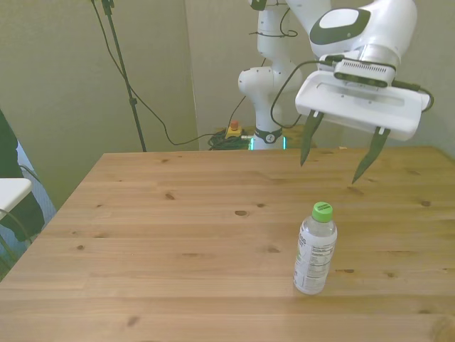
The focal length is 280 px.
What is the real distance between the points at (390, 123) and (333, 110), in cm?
8.9
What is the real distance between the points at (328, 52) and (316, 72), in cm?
6.2
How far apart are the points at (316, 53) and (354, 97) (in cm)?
14.3
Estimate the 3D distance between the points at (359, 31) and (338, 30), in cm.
3.5
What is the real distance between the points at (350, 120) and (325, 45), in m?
0.155
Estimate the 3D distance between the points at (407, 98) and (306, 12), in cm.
36.4
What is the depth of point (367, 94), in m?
0.466
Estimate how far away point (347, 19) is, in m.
0.496
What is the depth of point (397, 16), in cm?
46.8
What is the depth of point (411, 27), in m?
0.472
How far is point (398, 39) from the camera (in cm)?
46.4
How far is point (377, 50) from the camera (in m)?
0.456
